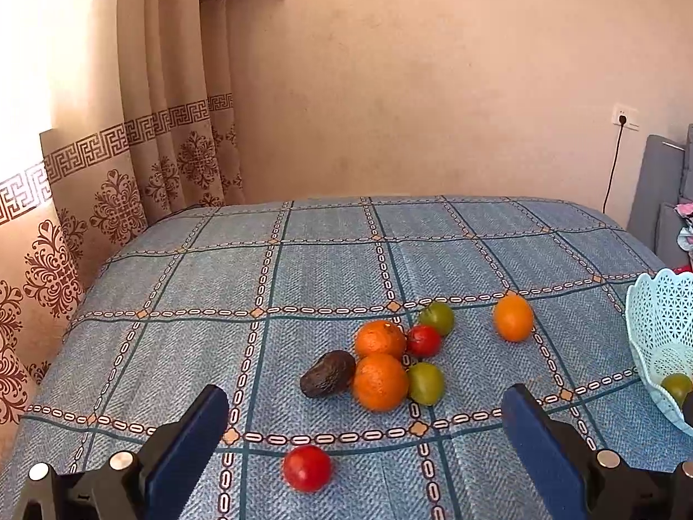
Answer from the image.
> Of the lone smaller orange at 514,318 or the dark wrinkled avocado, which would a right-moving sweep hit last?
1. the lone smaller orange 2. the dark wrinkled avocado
1.
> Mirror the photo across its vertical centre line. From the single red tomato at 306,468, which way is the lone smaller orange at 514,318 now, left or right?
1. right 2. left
2.
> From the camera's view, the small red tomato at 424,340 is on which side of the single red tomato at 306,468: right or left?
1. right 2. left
1.
